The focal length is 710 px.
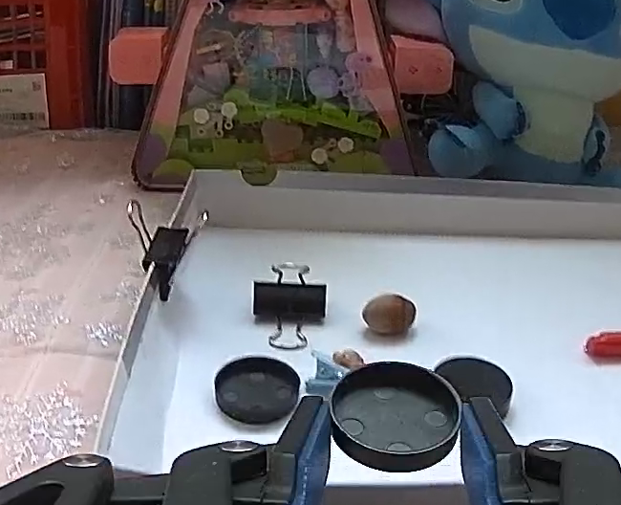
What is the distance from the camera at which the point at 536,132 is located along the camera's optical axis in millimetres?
442

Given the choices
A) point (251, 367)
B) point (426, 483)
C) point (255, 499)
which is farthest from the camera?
point (251, 367)

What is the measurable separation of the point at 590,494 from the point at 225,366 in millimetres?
213

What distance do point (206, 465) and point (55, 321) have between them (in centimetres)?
24.2

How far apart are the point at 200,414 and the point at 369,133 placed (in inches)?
9.59

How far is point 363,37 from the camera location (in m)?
0.419

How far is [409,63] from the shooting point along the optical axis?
1.505 ft

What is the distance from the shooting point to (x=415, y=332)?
324 mm

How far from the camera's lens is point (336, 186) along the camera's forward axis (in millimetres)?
401

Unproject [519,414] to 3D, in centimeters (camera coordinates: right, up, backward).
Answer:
(8.3, -6.6, -27.5)

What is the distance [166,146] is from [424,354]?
9.05 inches

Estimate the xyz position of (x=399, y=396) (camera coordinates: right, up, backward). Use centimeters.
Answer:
(2.2, -3.6, -17.5)

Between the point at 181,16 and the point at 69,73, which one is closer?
the point at 181,16

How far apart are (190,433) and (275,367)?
1.87 inches

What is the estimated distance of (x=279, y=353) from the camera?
30.7 cm

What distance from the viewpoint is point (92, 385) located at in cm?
28.0

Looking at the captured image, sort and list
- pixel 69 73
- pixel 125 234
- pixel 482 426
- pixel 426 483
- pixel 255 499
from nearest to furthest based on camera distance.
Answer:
pixel 255 499, pixel 482 426, pixel 426 483, pixel 125 234, pixel 69 73

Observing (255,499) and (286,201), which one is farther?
(286,201)

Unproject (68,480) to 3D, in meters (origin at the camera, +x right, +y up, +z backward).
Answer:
(-0.034, -0.031, -0.091)

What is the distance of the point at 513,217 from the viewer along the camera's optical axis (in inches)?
15.99

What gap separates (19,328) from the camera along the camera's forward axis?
311 millimetres

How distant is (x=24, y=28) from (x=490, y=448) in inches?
19.59

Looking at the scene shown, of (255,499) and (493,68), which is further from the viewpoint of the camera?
(493,68)
